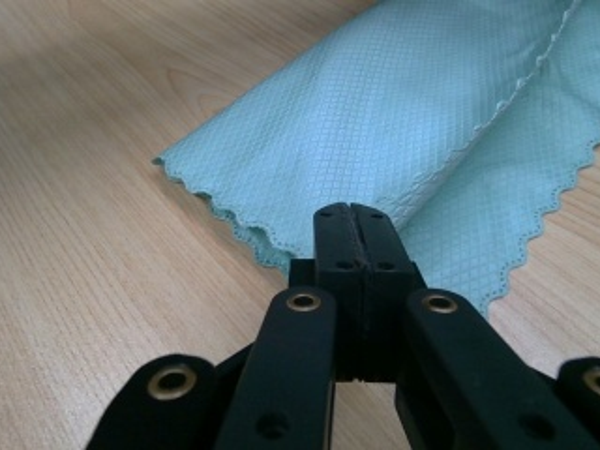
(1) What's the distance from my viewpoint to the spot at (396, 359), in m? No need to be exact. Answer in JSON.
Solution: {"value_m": 0.08}
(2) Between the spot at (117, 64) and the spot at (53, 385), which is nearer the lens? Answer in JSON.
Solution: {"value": "spot at (53, 385)"}
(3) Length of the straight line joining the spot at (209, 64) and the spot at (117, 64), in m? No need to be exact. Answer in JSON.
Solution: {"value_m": 0.05}
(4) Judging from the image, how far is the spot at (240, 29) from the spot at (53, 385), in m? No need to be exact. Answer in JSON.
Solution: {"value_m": 0.19}
